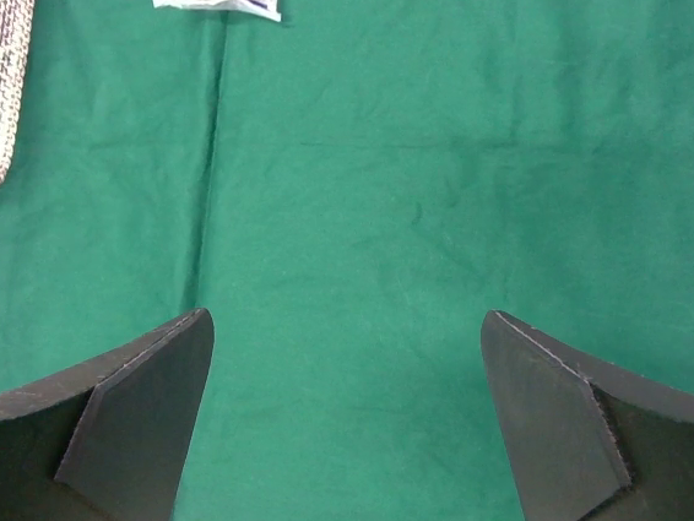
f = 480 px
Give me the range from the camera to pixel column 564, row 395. 9.0 cm
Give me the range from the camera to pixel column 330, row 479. 33.5 cm
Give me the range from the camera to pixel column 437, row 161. 32.8 cm
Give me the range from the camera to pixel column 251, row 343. 35.3 cm
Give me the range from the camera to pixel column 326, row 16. 35.1 cm
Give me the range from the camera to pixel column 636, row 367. 29.4 cm
